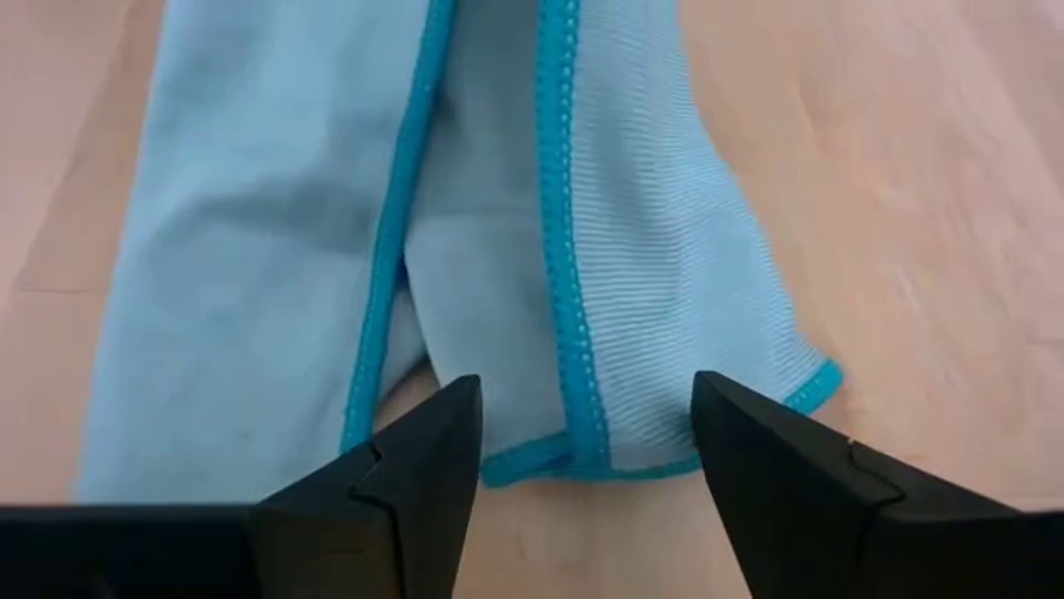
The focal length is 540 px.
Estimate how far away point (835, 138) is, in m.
0.20
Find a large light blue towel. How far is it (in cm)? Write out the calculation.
Location: (459, 140)
Edges: (122, 250), (768, 250)
Size in the image = 768 − 122 = 646 px
Actual size ≈ 16.3 cm
Distance = focal length × actual size ÷ size in the image = 540 × 16.3 ÷ 646 = 13.6 cm
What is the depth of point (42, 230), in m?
0.14
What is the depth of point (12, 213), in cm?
14.1
